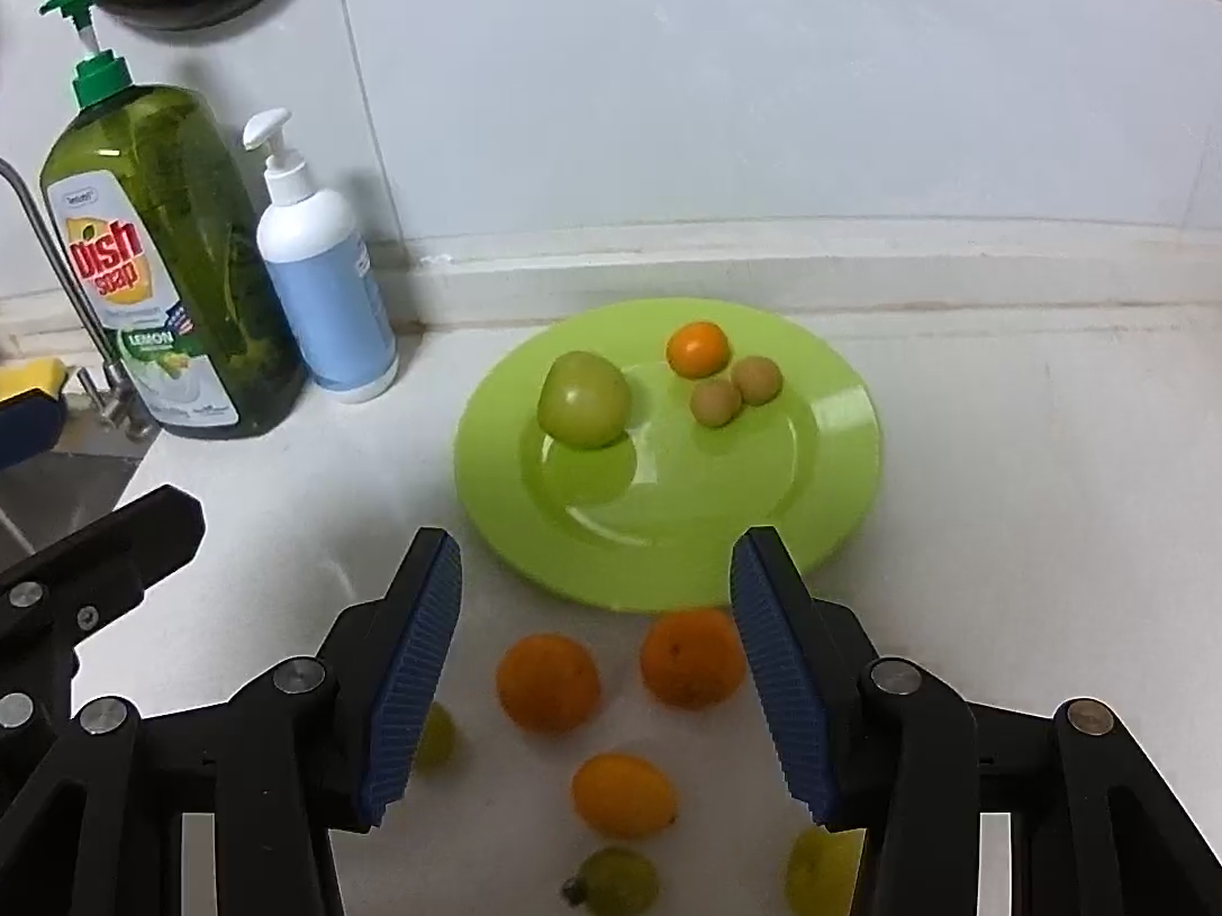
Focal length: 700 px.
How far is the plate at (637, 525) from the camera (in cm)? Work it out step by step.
True size ~ 21.7 cm
Edge pixels: (455, 455), (880, 455)
Size in the image = 880 - 455 = 425 px
Distance = focal length * true size / size in the image = 700 * 21.7 / 425 = 35.7 cm
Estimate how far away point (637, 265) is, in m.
0.44
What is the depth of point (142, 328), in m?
0.34
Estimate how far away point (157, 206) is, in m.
0.30
